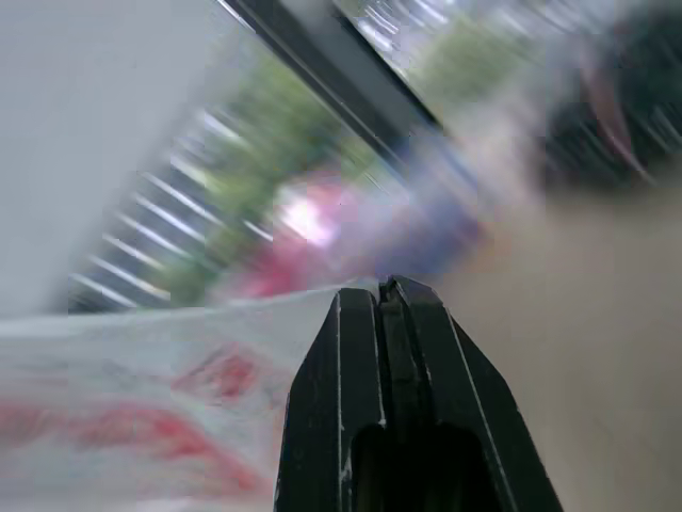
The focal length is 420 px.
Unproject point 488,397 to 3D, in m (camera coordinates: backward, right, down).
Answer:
(-0.060, 0.022, 0.020)

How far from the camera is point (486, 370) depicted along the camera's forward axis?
0.064 m

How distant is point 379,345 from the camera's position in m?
0.068

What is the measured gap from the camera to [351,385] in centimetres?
6.0

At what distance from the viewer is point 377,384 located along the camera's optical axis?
0.060 meters

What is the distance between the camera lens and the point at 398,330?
71 millimetres

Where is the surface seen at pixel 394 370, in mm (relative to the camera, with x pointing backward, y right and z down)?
(-64, 9, 17)

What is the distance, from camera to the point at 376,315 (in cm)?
7.5

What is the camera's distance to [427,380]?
0.199 ft

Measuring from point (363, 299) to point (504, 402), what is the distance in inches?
1.17

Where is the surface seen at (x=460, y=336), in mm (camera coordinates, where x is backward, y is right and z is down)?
(-68, 20, 13)

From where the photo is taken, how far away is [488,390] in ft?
0.199

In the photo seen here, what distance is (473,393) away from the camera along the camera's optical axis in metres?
0.060
